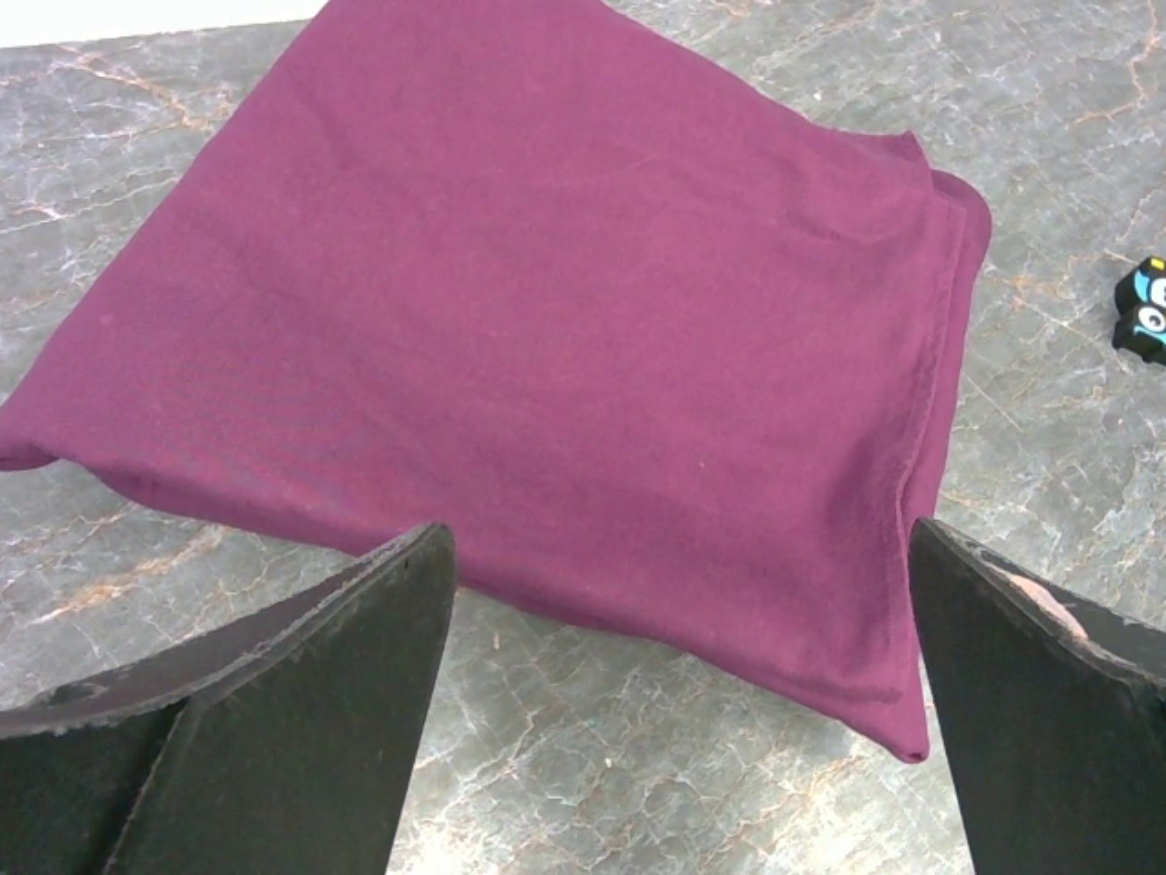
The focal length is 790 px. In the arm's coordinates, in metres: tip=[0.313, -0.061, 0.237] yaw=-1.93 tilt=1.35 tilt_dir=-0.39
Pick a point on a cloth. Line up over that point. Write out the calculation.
Cloth: pixel (529, 299)
Where the gripper would land: (610, 706)
Error right in the picture ≈ -0.046 m
Error up in the picture ≈ 0.164 m
Picture right, in the arm's axes = (cos(yaw), sin(yaw)) = (cos(-1.93), sin(-1.93)) = (-0.352, -0.936)
Picture up, in the arm's axes = (-sin(yaw), cos(yaw)) = (0.936, -0.352)
Move = error right · picture right + error up · picture up = -0.046 · (-0.352, -0.936) + 0.164 · (0.936, -0.352) = (0.170, -0.015) m
Target = tip + move = (0.313, -0.061) + (0.170, -0.015) = (0.483, -0.076) m
Distance to move = √(0.170² + (-0.015)²) = 0.171 m
Lined up already (within 0.02 m)? 0.171 ≥ 0.02, so no
